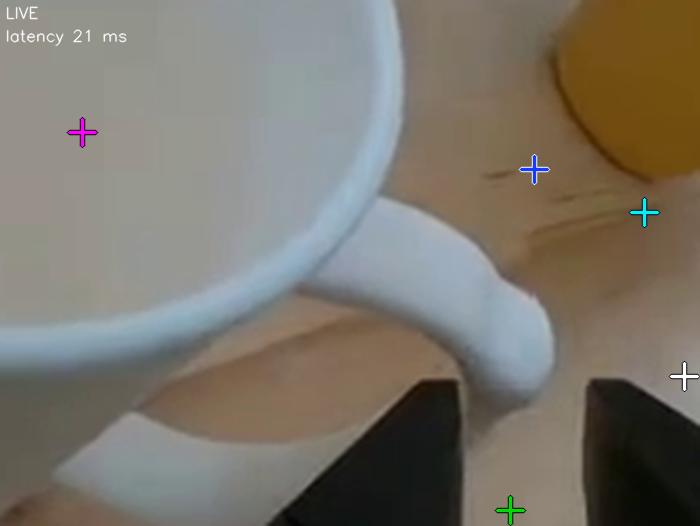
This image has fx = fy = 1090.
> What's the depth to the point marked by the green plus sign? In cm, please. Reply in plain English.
Along the camera's viewing axis, the point marked by the green plus sign is 21.7 cm out.
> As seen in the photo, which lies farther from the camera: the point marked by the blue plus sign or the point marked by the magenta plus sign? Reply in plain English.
In terms of distance to the camera, between the point marked by the blue plus sign and the point marked by the magenta plus sign the larger belongs to the point marked by the blue plus sign.
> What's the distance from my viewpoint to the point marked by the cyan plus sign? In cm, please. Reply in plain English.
Relative to the camera, the point marked by the cyan plus sign sits at a depth of 30.7 cm.
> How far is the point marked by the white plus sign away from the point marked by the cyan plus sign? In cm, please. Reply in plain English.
The distance separating the point marked by the white plus sign and the point marked by the cyan plus sign is roughly 5.3 cm.
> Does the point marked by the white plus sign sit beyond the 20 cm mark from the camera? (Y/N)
Y
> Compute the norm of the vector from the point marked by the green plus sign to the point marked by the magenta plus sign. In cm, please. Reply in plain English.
A straight line from the point marked by the green plus sign to the point marked by the magenta plus sign would be 12.4 cm long.
